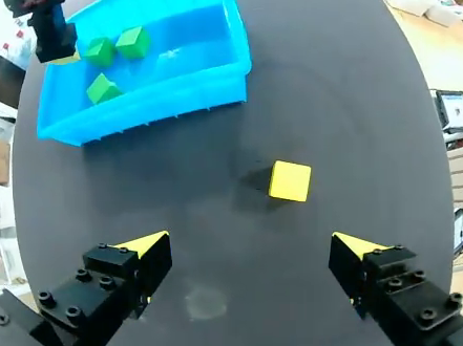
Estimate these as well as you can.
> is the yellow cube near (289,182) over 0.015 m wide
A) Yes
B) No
A
